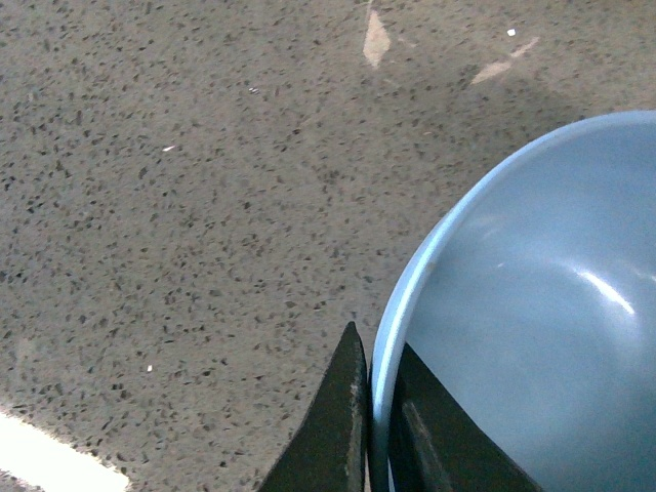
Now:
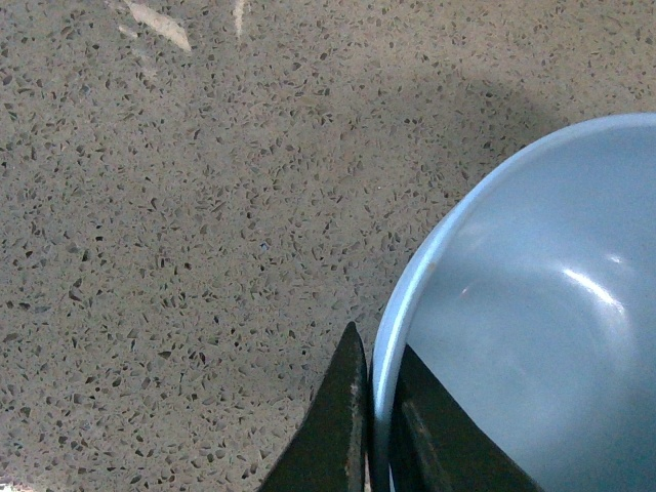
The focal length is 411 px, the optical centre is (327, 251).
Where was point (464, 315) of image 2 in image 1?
moved
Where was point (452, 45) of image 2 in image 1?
out of view
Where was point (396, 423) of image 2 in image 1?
on the gripper
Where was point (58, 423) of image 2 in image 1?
hidden
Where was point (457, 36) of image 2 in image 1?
out of view
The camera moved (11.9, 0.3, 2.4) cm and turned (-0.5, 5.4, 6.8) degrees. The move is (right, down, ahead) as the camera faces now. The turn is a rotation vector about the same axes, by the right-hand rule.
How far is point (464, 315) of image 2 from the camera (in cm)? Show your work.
Same point in image 1: it moved, so can't triangulate
Estimated depth: about 12.3 cm
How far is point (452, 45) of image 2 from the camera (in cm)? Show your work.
Same point in image 1: out of view, so can't triangulate
Estimated depth: about 16.3 cm
